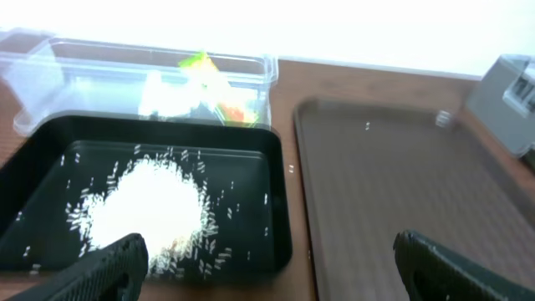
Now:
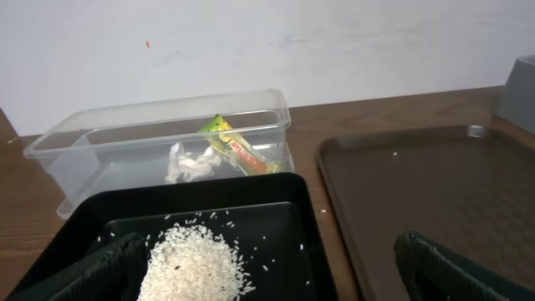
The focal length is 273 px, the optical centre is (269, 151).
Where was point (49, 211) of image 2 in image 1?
[5, 118]
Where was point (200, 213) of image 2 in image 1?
[171, 148]
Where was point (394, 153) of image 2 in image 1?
[367, 123]
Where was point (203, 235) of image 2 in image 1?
[173, 171]
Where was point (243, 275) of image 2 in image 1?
[208, 214]
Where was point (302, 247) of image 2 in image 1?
[266, 197]
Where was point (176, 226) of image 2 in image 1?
[146, 157]
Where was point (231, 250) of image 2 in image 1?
[200, 189]
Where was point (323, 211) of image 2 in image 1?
[291, 166]
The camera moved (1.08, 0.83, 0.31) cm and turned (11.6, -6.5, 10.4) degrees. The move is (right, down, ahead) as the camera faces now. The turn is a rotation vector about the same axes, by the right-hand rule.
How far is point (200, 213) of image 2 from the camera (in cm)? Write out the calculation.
In image 1: (171, 148)
Lens distortion: small
With the camera's turn undone = (171, 148) rotated by (-11.6, 6.5, -10.4) degrees = (209, 218)
Shift in x = 209 - 200 = 9 px, too small to triangulate
Depth ≈ 34.5 cm
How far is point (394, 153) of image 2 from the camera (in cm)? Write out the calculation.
In image 1: (367, 123)
Lens distortion: small
With the camera's turn undone = (367, 123) rotated by (-11.6, 6.5, -10.4) degrees = (401, 157)
Shift in x = 401 - 394 = 7 px, too small to triangulate
Depth ≈ 42.3 cm
